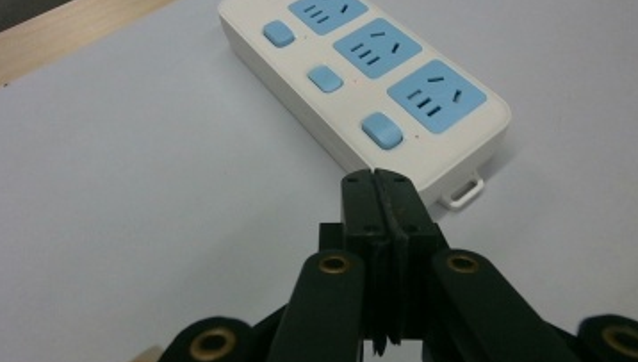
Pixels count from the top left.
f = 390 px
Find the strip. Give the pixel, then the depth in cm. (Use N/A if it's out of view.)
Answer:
x=366, y=75, 18.7 centimeters
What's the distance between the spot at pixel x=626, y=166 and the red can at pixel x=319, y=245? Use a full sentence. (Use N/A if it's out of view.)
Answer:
N/A
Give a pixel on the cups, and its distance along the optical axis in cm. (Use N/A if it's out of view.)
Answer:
N/A
